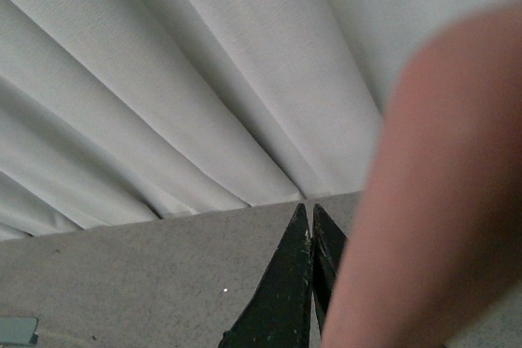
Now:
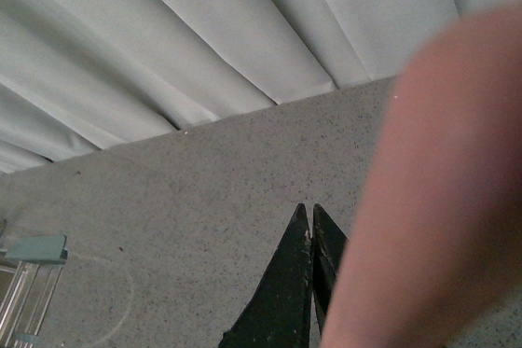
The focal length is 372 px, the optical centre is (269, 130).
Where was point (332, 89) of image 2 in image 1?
[299, 198]
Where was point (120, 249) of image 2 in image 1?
[93, 338]
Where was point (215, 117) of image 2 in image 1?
[195, 211]
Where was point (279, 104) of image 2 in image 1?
[252, 206]
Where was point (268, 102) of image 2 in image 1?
[243, 204]
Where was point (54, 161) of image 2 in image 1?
[34, 236]
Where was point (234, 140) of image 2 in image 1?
[210, 236]
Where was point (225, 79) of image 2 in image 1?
[205, 185]
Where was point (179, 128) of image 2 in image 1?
[161, 217]
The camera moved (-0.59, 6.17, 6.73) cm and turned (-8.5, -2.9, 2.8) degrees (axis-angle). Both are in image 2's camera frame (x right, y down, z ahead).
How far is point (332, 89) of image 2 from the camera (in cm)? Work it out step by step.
In image 1: (299, 198)
Lens distortion: small
With the camera's turn undone = (299, 198) rotated by (8.5, 2.9, -2.8) degrees = (319, 140)
Disparity in y = 140 − 89 = 51 px
Pixels from centre = 140 − 130 = 10 px
Depth = (focal length × move down − pixels from centre × move ahead) ÷ disparity = (372 × 6.17 − 10 × 6.73) ÷ 51 = (2295.24 − 67.3) ÷ 51 = 2227.94 ÷ 51 = 43.7 cm
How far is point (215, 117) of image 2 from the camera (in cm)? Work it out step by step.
In image 1: (195, 211)
Lens distortion: small
With the camera's turn undone = (195, 211) rotated by (8.5, 2.9, -2.8) degrees = (218, 157)
Disparity in y = 157 − 117 = 40 px
Pixels from centre = 157 − 130 = 27 px
Depth = (focal length × move down − pixels from centre × move ahead) ÷ disparity = (372 × 6.17 − 27 × 6.73) ÷ 40 = (2295.24 − 181.71) ÷ 40 = 2113.53 ÷ 40 = 52.8 cm
